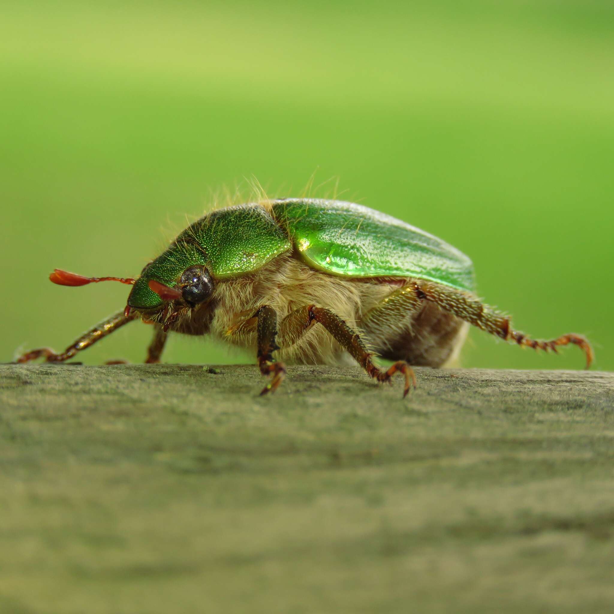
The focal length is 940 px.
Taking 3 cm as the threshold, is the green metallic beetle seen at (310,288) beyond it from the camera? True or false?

true

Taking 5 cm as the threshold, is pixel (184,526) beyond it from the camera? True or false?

false

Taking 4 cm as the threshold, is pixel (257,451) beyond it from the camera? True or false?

false

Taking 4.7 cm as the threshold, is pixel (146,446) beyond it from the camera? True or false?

false

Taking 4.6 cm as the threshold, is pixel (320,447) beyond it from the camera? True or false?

false

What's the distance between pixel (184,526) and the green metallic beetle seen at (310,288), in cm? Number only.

1.8

